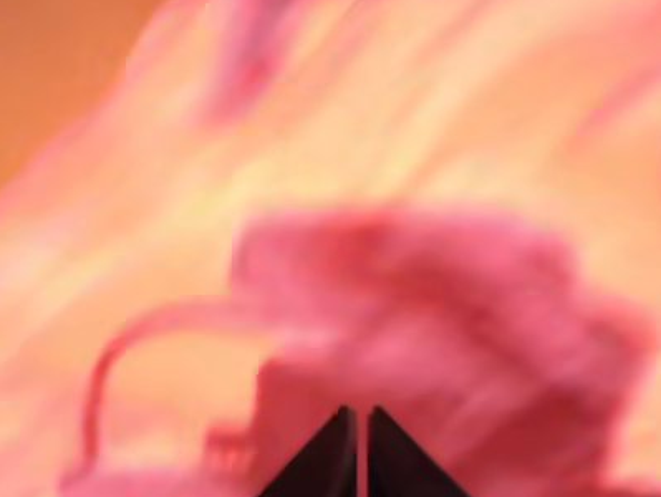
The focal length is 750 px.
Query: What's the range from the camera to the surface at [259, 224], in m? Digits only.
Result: 0.234
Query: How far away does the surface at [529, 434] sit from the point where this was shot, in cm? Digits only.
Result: 20.2
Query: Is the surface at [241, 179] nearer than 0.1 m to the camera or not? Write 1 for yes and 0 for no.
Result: 0
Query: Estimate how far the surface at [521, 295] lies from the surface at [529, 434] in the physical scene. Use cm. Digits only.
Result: 3.8
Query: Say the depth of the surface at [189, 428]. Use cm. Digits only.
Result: 22.4
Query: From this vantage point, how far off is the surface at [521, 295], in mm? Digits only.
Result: 211
